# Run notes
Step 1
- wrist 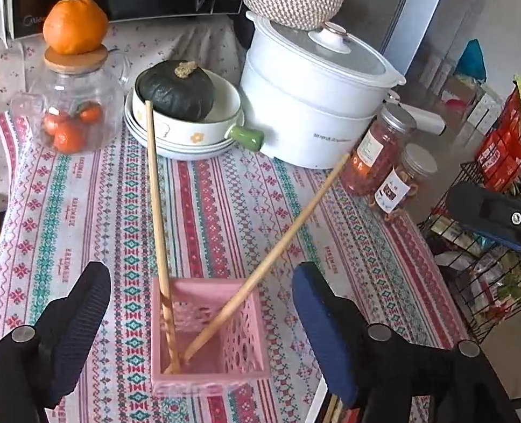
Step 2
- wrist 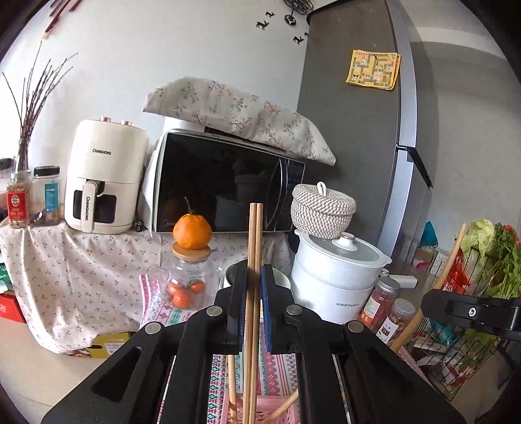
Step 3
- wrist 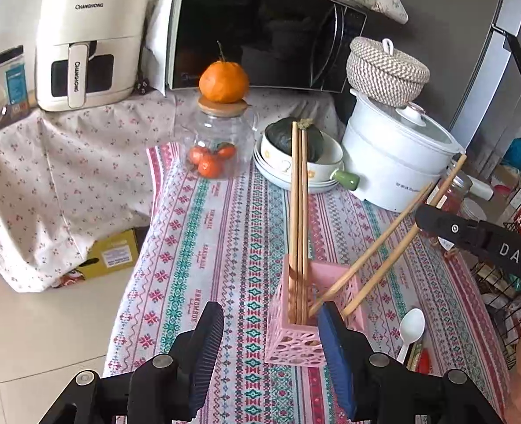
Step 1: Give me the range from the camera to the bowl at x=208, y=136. 41 cm
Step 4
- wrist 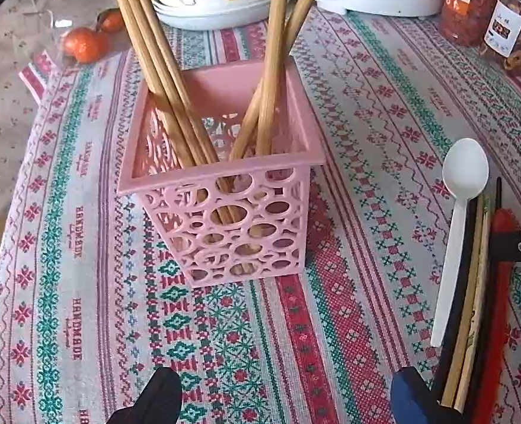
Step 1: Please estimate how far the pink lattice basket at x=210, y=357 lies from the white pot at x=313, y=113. 32 cm
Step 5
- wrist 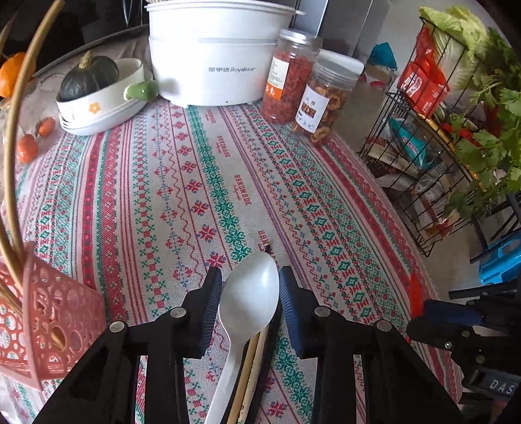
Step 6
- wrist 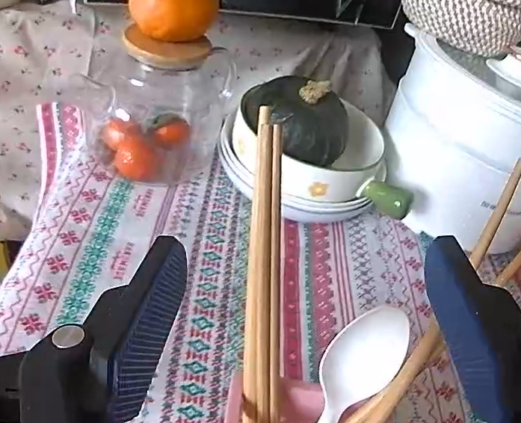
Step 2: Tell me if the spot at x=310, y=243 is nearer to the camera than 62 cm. Yep
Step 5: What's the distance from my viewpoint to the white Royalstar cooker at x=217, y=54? 21 cm
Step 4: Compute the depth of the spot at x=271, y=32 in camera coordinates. 15 cm
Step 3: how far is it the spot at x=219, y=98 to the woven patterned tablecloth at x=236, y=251 24 cm
